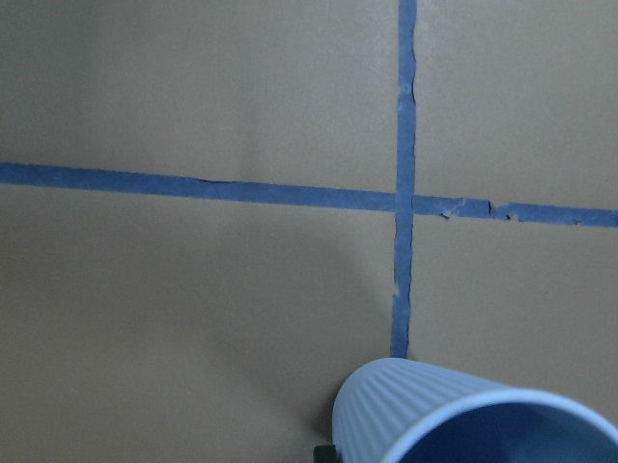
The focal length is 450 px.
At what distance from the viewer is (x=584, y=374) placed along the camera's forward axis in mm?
239

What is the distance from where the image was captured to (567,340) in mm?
239

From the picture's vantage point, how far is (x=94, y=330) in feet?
0.671

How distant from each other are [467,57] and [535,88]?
0.138 ft

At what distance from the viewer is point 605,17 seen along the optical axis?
0.257 m

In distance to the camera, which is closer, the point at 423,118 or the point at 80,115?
the point at 80,115

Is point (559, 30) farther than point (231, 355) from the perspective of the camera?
Yes

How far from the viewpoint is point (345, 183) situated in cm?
22.7

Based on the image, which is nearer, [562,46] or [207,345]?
[207,345]

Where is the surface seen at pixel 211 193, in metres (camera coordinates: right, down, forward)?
(-0.047, -0.020, 0.217)

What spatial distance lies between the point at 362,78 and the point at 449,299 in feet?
0.402

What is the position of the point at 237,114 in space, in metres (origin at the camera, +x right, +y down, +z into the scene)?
(-0.036, -0.059, 0.221)

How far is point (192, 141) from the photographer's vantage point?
0.713ft

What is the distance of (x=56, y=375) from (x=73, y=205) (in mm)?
77

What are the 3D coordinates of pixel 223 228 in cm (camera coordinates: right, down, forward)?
(-4.1, -0.3, 21.7)

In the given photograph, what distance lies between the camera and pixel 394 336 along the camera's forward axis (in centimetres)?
22.5

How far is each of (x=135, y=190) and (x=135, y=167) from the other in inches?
0.43

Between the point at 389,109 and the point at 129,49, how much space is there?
0.131 m

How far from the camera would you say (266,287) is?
0.714 feet

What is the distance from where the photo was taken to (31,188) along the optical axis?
8.07 inches

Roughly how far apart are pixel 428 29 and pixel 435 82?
0.096 feet
